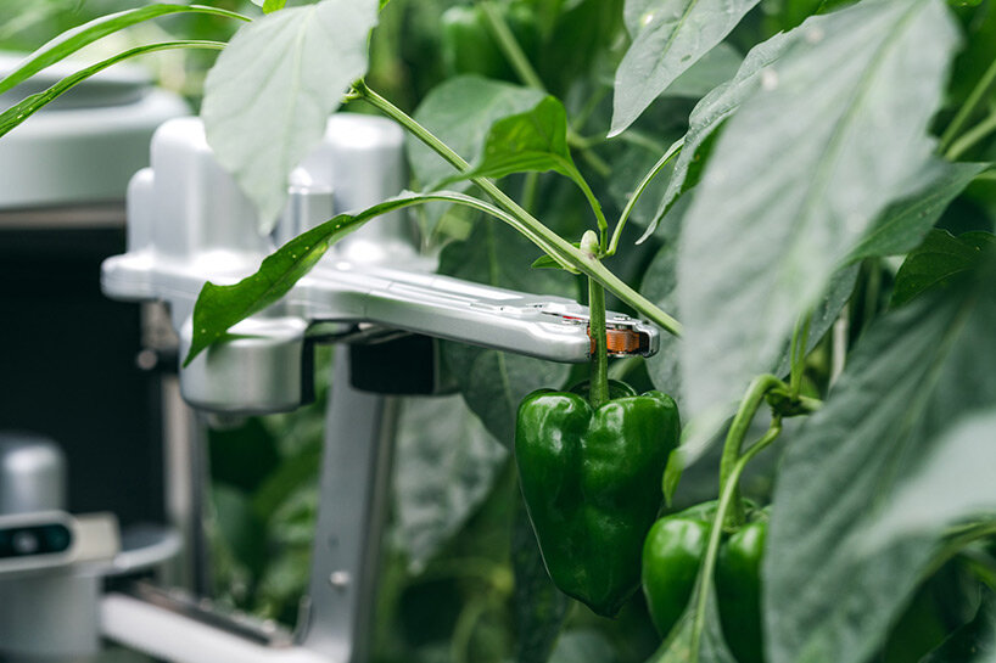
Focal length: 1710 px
Let me know the length of the green bell pepper near (593, 485). Report lengths in mm.
about 95 millimeters
Order the silver metal arm segment near (336, 290) and the vertical metal post near (348, 518) by distance to the camera: which is closest?
the silver metal arm segment
Any idea how wide the vertical metal post near (348, 518) is, in mm?
about 39 millimeters
